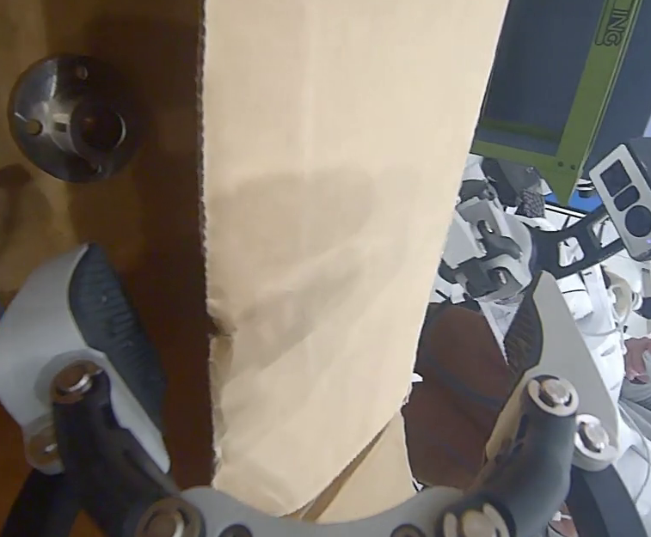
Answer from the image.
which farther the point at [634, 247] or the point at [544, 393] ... The point at [634, 247]
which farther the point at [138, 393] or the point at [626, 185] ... The point at [626, 185]
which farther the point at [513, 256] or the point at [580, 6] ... The point at [580, 6]
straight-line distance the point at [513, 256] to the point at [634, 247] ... 65mm
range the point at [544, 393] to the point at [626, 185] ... 209mm
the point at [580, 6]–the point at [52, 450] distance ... 1458mm
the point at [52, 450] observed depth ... 79mm
